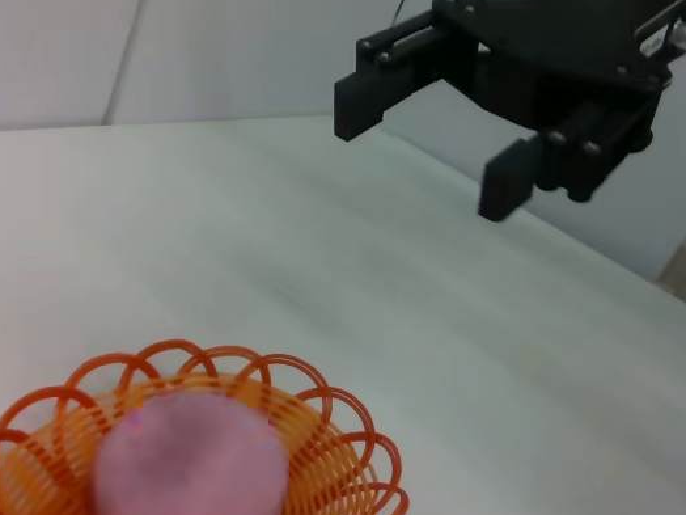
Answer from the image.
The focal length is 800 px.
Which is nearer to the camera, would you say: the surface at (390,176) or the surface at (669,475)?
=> The nearer one is the surface at (669,475).
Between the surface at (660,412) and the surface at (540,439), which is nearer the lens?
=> Pretty sure it's the surface at (540,439).
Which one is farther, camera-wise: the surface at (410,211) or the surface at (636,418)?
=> The surface at (410,211).
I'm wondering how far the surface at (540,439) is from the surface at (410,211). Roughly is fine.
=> Roughly 29 cm in a straight line.
